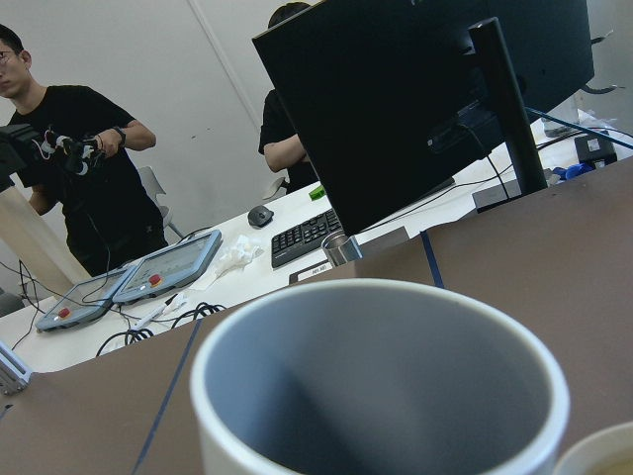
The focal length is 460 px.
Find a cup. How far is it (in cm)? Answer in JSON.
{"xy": [370, 376], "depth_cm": 14.9}
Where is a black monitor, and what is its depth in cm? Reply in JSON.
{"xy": [381, 86], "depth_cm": 63.8}
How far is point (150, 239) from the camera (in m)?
1.848
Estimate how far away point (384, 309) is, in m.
0.143
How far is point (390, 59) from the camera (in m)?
0.630
